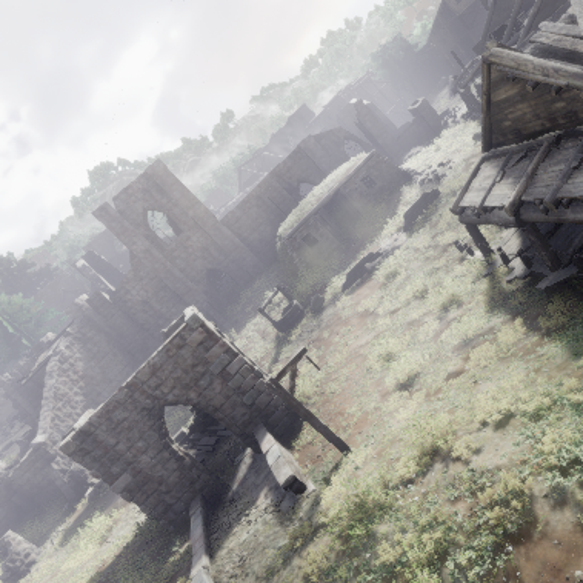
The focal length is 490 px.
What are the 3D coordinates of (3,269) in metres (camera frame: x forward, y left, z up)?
(84.54, 43.41, 3.32)

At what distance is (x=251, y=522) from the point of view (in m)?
14.6

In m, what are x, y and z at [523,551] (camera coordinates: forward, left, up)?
(8.01, -4.05, -4.54)

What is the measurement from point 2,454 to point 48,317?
12643 millimetres

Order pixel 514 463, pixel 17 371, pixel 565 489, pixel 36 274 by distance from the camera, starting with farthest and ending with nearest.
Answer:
pixel 36 274, pixel 17 371, pixel 514 463, pixel 565 489

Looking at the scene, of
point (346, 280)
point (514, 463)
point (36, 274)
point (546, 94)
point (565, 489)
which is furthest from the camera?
point (36, 274)

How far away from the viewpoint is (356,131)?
177 ft

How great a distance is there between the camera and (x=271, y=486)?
15.9 m

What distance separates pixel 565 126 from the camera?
513 inches

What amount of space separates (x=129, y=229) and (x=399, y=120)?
44668mm

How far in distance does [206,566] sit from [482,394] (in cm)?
862

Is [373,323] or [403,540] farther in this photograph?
[373,323]

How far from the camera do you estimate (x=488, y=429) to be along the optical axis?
10939 mm

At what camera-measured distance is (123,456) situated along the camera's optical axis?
1782cm

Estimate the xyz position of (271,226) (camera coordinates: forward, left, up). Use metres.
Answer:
(39.47, 1.29, 5.08)

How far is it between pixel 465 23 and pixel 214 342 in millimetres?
68591

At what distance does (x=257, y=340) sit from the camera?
30041mm

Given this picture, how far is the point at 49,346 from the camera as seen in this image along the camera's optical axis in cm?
3701

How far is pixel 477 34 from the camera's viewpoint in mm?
67763

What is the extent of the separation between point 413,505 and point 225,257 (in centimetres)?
3025

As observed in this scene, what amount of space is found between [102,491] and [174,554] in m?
13.7

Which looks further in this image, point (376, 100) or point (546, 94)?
point (376, 100)

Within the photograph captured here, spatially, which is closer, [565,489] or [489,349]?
[565,489]
